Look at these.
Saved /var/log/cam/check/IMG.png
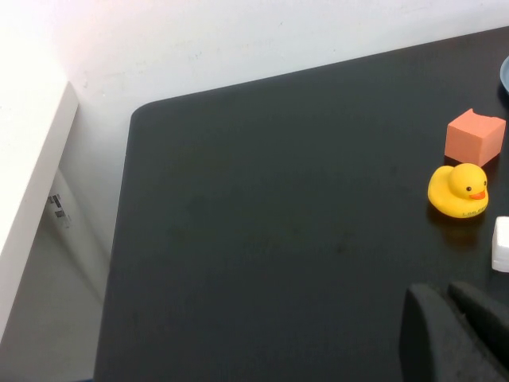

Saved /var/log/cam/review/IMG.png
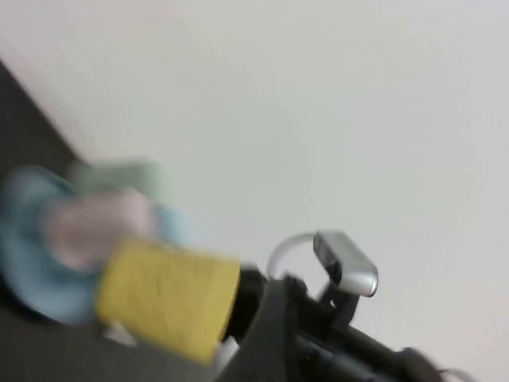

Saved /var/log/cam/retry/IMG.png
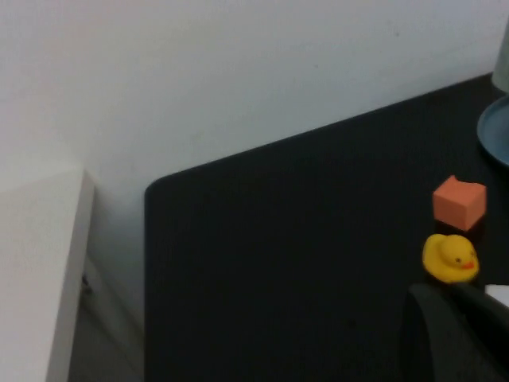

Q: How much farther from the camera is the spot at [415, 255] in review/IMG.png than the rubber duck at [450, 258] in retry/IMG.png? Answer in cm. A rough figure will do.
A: 42 centimeters
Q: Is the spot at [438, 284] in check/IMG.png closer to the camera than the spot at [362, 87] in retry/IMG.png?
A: Yes
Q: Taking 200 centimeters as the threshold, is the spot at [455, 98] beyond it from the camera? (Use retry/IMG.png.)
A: No
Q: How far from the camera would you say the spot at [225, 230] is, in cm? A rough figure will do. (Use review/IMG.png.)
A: 84 centimeters
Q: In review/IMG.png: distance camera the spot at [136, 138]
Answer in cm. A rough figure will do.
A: 72 centimeters
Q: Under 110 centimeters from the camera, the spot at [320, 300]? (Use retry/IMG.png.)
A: Yes
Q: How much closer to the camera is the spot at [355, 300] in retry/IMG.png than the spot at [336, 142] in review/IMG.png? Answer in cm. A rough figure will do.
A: 23 centimeters
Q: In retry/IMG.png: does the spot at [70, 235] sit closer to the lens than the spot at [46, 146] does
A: Yes
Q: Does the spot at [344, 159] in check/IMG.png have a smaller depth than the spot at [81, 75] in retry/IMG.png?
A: Yes
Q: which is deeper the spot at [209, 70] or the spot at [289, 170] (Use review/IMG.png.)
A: The spot at [289, 170]
